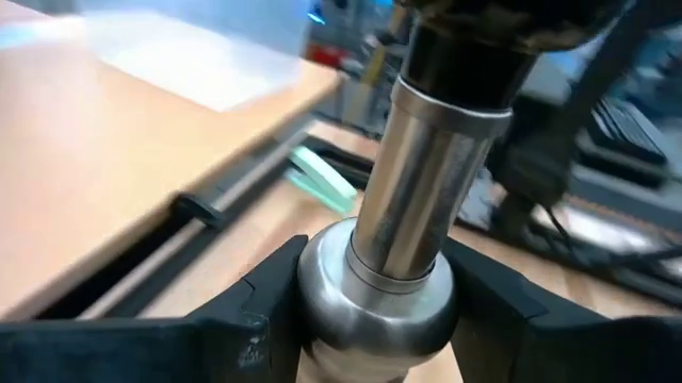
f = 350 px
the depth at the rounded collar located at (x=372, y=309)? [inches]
The camera is 3.0 inches from the rounded collar located at (x=372, y=309).
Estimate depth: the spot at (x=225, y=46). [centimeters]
Looks like 59.0 centimeters.
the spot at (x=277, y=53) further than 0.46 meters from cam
Yep.
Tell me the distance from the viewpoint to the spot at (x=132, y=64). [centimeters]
Its depth is about 65.6 centimeters.
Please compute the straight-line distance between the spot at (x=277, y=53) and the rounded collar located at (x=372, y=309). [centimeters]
Roughly 71.1 centimeters.
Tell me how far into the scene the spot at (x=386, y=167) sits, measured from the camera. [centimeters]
6.8 centimeters from the camera.
